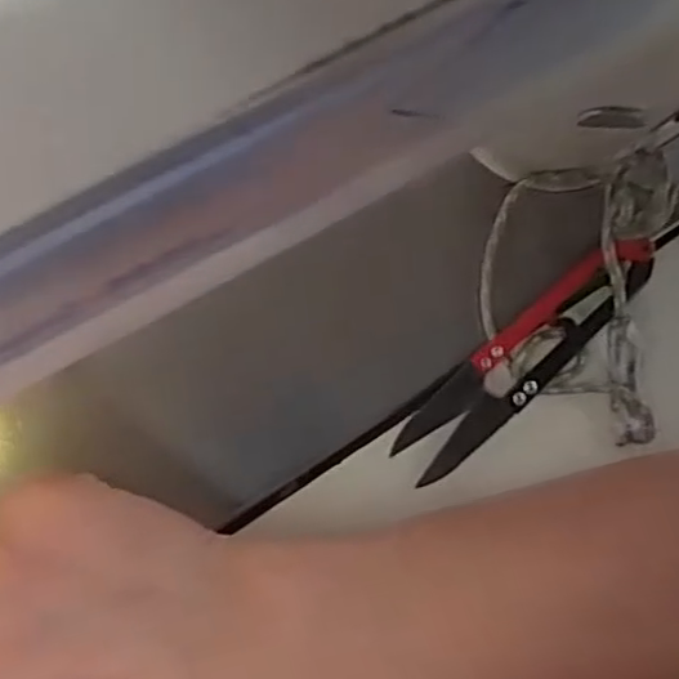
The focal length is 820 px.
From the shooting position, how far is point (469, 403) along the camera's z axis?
263 mm

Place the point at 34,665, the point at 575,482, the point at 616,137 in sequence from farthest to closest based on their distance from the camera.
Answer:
the point at 616,137 → the point at 575,482 → the point at 34,665

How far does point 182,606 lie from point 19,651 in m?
0.038

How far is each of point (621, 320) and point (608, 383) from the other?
21 millimetres

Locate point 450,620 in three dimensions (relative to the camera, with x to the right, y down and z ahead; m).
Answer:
(0.029, 0.075, 0.218)

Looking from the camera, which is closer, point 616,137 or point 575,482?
point 575,482

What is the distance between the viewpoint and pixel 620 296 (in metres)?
0.271

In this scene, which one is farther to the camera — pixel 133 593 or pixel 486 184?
pixel 486 184

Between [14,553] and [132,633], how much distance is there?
0.034 metres

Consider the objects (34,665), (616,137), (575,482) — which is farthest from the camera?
(616,137)

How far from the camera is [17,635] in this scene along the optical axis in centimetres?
18.6

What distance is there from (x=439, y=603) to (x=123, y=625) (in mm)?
83

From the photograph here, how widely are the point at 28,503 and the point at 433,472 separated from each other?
12.3cm

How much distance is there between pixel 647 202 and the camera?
9.93 inches

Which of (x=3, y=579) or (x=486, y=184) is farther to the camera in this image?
(x=486, y=184)

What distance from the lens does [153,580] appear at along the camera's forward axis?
7.79 inches

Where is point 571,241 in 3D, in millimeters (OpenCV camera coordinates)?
(85, -36, 309)

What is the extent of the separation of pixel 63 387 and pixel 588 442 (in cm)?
17.3

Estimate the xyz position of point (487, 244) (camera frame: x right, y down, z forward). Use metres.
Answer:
(0.048, -0.031, 0.273)

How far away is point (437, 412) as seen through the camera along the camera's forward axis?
25.9 centimetres

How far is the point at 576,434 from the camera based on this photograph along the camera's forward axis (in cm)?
27.5

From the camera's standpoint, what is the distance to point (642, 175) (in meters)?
0.258

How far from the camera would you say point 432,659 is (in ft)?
0.697
